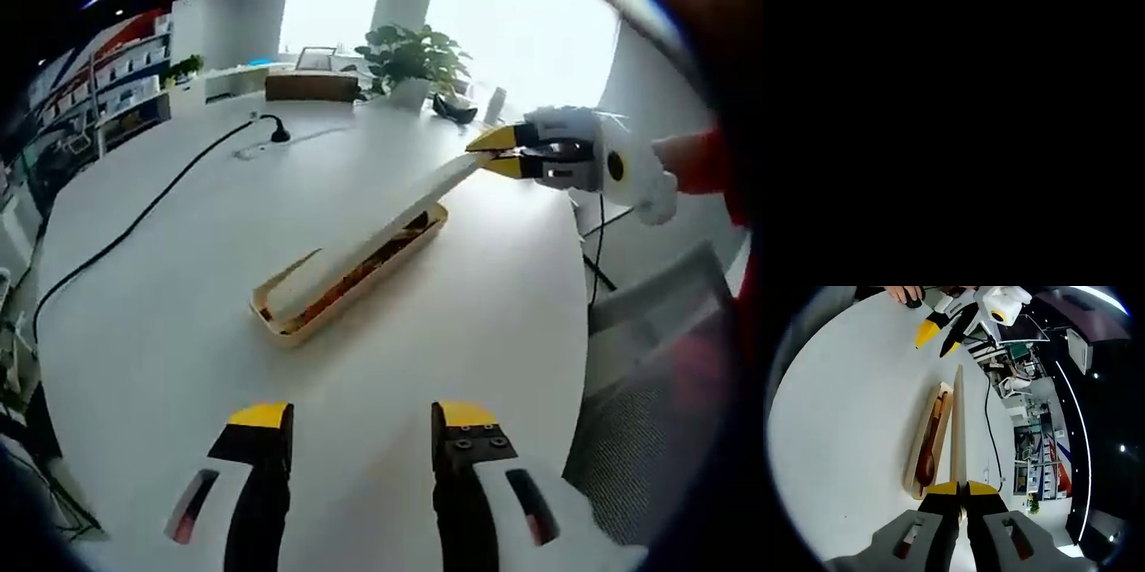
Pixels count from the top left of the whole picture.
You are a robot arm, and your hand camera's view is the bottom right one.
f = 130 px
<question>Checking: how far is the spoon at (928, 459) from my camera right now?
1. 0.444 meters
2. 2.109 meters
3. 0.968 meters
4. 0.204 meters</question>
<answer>4</answer>
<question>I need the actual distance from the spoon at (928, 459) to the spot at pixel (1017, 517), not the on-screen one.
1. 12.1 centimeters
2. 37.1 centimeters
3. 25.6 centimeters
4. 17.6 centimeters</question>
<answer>4</answer>
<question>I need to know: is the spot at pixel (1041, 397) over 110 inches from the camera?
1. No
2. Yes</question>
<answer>2</answer>
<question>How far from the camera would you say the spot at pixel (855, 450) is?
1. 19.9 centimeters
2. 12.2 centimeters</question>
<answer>2</answer>
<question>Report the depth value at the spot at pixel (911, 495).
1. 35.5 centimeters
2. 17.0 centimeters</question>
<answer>2</answer>
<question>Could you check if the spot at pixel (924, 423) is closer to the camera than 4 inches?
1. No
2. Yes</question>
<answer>1</answer>
